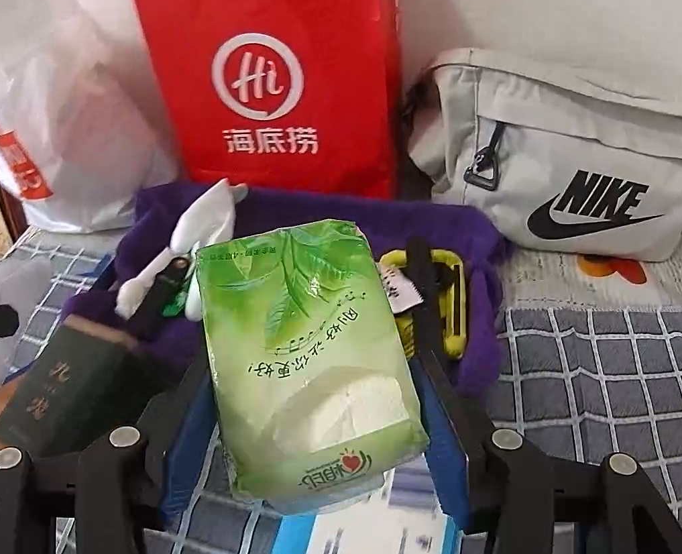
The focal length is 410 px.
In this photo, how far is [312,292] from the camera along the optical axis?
11.6 cm

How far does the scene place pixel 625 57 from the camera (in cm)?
34.0

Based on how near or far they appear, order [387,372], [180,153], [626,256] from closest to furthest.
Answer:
[387,372], [626,256], [180,153]

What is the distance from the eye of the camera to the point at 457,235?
359 millimetres

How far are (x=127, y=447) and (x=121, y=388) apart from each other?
0.215 meters

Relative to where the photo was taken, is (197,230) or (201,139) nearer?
(197,230)

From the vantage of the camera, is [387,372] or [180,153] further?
[180,153]

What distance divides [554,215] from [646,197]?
10.0 cm

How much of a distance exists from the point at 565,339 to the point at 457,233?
0.134m

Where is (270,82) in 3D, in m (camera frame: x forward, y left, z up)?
(0.330, 0.060, 0.170)

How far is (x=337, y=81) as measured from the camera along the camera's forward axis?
32.1 cm

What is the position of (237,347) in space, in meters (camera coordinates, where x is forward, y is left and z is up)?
(0.109, 0.028, -0.019)

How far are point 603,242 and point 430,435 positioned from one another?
0.345 metres

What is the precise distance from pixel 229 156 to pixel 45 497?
387mm

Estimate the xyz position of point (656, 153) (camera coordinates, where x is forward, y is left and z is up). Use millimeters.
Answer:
(287, -293, 107)

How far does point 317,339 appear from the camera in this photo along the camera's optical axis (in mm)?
110

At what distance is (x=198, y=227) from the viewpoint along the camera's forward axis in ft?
1.040

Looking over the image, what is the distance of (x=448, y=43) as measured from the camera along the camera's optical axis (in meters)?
0.384

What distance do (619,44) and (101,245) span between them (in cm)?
64.2

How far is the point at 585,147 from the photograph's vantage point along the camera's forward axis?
301 mm

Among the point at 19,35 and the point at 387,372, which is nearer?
the point at 387,372

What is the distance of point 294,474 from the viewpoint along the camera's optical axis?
9.6 cm

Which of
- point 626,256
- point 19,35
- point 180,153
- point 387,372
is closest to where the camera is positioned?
point 387,372
